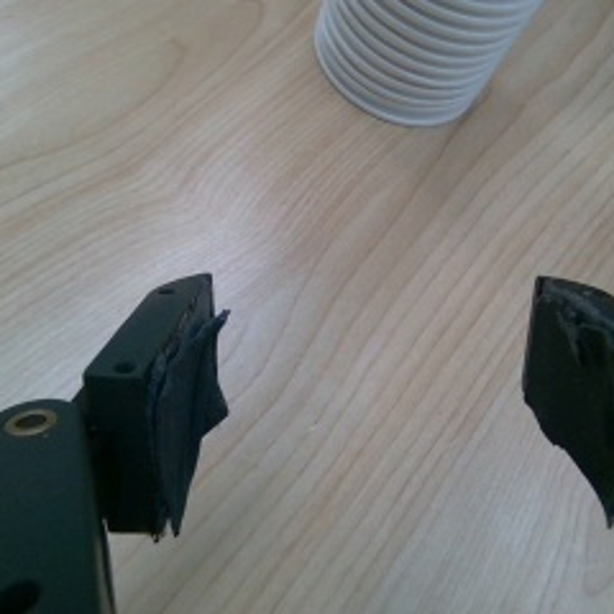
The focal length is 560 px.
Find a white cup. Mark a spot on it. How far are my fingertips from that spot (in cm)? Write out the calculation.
Where the fingertips would meet: pixel (367, 339), depth ≈ 11.2 cm
White cup: pixel (410, 52), depth ≈ 18.8 cm
Forward = object depth − fingertip depth = 18.8 − 11.2 = 7.6 cm
Right of the fingertips ≈ 2.2 cm
Down from the fingertips ≈ -9.3 cm
Distance = √(forward² + right² + down²) = √(7.6² + 2.2² + (-9.3)²) = 12.2 cm
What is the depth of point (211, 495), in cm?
14.7
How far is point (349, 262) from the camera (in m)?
0.187
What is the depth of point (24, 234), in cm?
16.3
